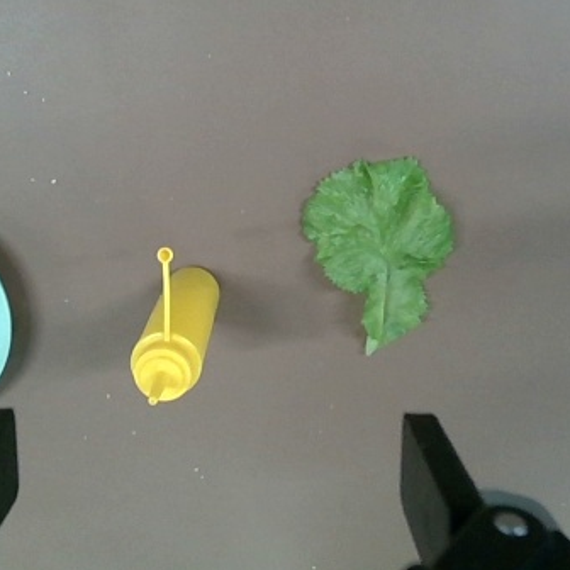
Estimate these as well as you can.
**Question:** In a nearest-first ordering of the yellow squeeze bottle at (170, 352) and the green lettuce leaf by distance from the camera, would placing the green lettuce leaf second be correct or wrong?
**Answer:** correct

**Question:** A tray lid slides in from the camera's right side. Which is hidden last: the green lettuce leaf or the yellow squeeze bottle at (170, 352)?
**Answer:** the yellow squeeze bottle

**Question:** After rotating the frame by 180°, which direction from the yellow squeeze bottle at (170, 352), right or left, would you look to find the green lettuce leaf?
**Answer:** left

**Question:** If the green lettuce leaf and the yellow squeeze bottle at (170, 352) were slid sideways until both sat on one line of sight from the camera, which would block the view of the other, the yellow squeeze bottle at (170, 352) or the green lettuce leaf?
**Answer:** the yellow squeeze bottle

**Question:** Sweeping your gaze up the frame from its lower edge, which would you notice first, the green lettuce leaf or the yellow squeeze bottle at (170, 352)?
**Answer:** the yellow squeeze bottle

